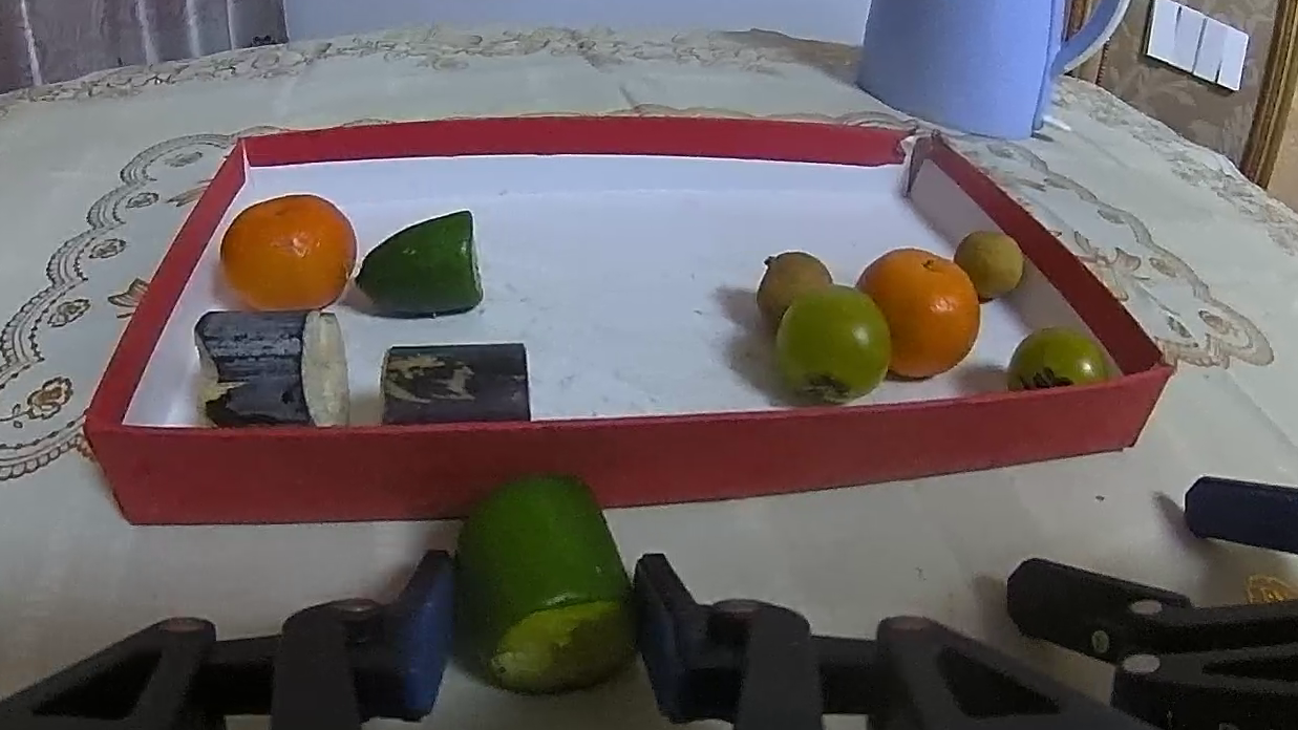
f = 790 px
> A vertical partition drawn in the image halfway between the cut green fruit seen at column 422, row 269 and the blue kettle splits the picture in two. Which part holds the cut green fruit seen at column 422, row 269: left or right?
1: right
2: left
2
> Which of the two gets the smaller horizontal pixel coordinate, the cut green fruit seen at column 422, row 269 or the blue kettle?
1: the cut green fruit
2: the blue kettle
1
